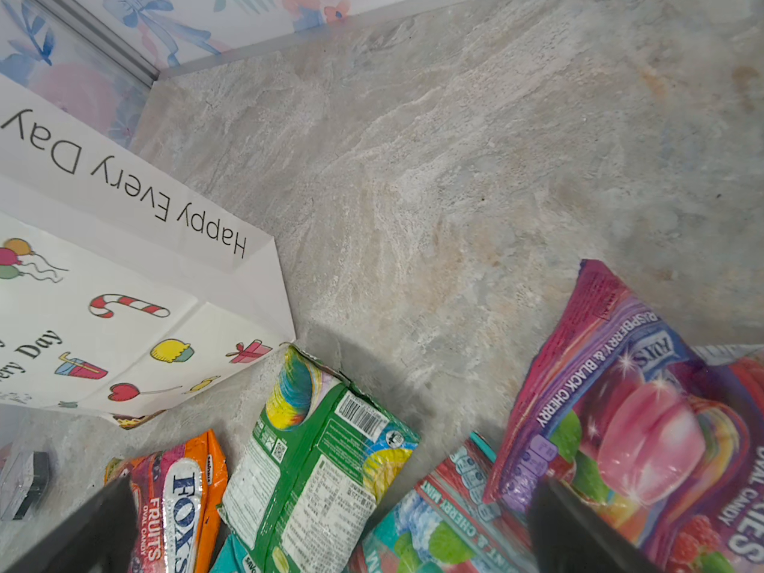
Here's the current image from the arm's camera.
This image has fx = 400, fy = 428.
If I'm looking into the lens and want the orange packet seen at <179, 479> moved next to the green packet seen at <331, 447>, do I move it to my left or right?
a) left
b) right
a
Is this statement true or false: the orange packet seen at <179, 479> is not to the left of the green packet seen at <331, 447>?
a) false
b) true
a
